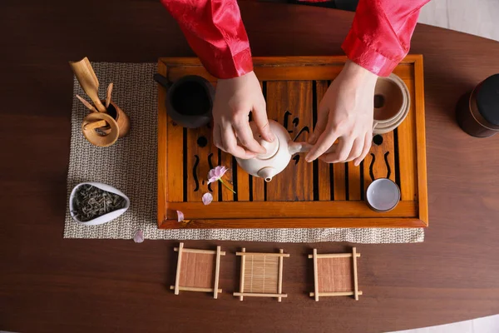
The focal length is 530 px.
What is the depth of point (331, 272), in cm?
88.4
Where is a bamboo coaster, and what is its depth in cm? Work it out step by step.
Pixel: (198, 270)
Opposite edges: (170, 287), (224, 254)
Size in the image = sqrt((224 - 170)^2 + (287 - 254)^2) = 63 px
Physical size: about 10.7 cm
Depth = focal length * physical size / size in the image = 530 * 10.7 / 63 = 90.0 cm
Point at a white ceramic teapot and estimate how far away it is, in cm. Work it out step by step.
Pixel: (273, 152)
Opposite edges: (248, 172), (290, 137)
Size in the image = sqrt((290 - 248)^2 + (172 - 137)^2) = 55 px
Physical size: about 7.8 cm
Depth = focal length * physical size / size in the image = 530 * 7.8 / 55 = 75.2 cm
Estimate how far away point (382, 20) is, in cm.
70.1
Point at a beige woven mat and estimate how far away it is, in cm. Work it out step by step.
Pixel: (141, 172)
Opposite edges: (71, 130), (421, 240)
Size in the image = sqrt((421 - 71)^2 + (240 - 130)^2) = 367 px
Physical size: about 62.2 cm
Depth = focal length * physical size / size in the image = 530 * 62.2 / 367 = 89.8 cm
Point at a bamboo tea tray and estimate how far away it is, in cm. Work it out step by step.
Pixel: (300, 177)
Opposite edges: (158, 165), (425, 152)
Size in the image = sqrt((425 - 158)^2 + (165 - 152)^2) = 267 px
Physical size: about 42.8 cm
Depth = focal length * physical size / size in the image = 530 * 42.8 / 267 = 85.0 cm
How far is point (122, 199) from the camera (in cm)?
88.0
